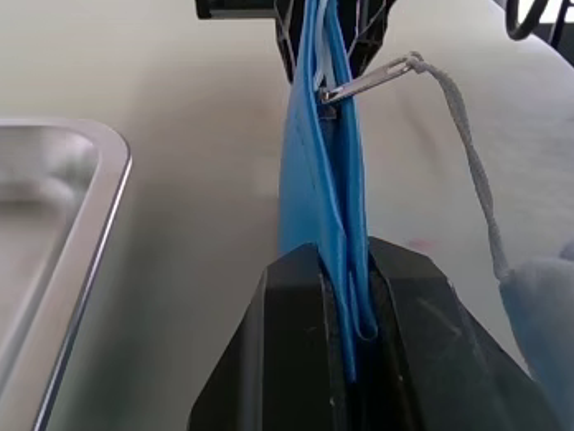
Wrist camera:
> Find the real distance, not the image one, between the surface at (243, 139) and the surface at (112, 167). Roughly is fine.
0.08 meters
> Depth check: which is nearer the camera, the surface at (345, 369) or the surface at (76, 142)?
the surface at (345, 369)
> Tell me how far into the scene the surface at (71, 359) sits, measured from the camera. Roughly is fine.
0.18 meters
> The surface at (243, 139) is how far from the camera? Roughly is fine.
0.30 meters
